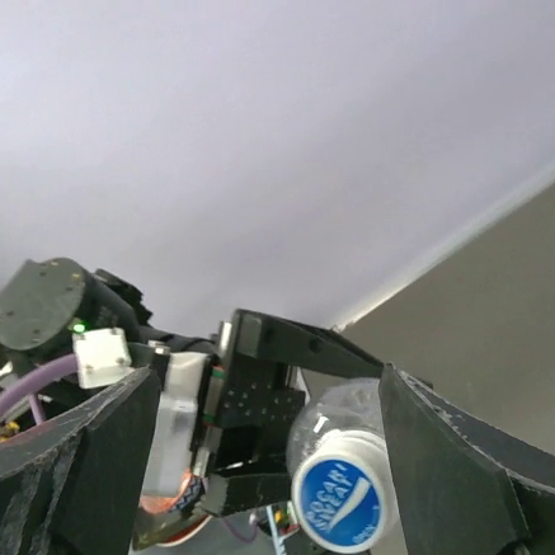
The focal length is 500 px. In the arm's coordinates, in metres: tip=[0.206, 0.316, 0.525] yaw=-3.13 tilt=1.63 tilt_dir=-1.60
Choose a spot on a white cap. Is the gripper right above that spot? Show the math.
White cap: at (346, 502)
Going straight down, the gripper lands at: (332, 432)
Offset right in the image ≈ 0.009 m
Offset up in the image ≈ -0.030 m
Image right, in the arm's axes = (cos(yaw), sin(yaw)) = (cos(-3.13), sin(-3.13)) = (-1.000, -0.012)
Image up, in the arm's axes = (-sin(yaw), cos(yaw)) = (0.012, -1.000)
Move = offset right · image right + offset up · image up = 0.009 · (-1.000, -0.012) + (-0.030) · (0.012, -1.000) = (-0.009, 0.030) m
New position = tip + move = (0.206, 0.316) + (-0.009, 0.030) = (0.197, 0.346) m
Distance to move = √((-0.009)² + 0.030²) = 0.031 m
Lined up (within 0.02 m)? 0.031 ≥ 0.02, so no
